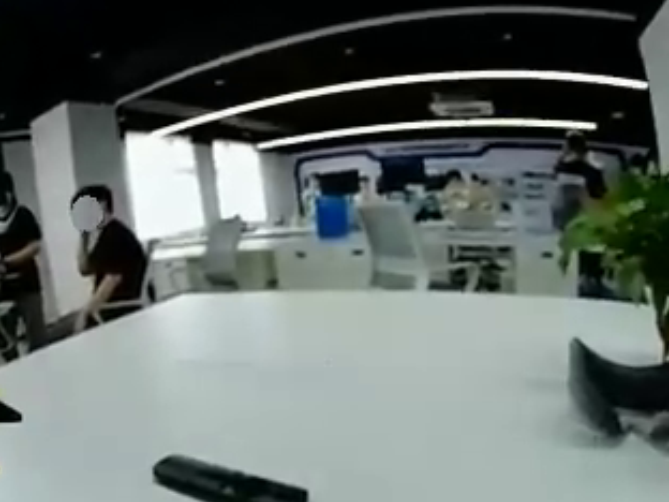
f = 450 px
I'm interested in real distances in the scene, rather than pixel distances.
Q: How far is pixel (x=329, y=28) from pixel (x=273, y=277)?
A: 6.7 ft
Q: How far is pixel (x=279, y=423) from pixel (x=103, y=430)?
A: 0.7 ft
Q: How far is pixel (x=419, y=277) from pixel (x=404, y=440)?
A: 5.8 ft
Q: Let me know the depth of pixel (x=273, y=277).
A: 10.0 ft
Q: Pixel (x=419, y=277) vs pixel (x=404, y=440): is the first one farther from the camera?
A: yes
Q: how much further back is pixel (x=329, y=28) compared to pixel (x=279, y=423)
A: 9.3 ft
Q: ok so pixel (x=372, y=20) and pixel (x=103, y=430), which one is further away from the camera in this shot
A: pixel (x=372, y=20)
